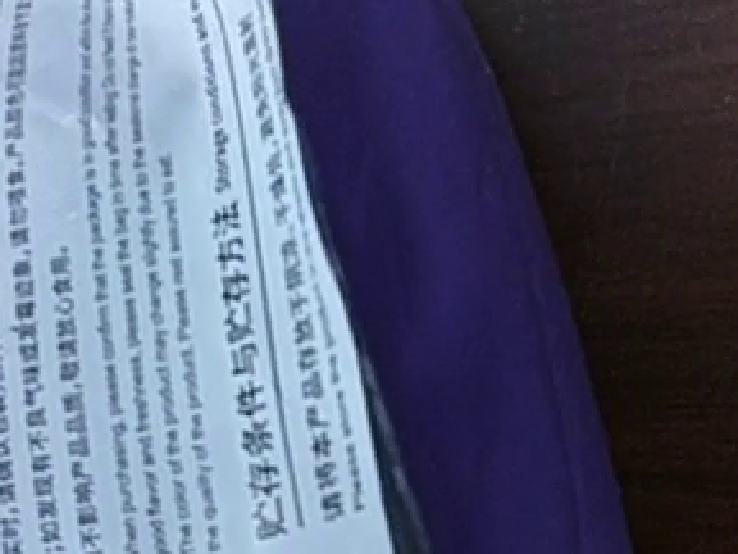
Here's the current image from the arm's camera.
### camera to the surface at (275, 106) distance pls
(A) 20.2 cm
(B) 10.2 cm
B

### What's the distance from my viewpoint to the surface at (93, 162)?
(A) 6.6 cm
(B) 10.8 cm
B

### What's the z-distance of the surface at (165, 247) from the camera?
(A) 3.7 cm
(B) 6.2 cm
(C) 10.2 cm
C

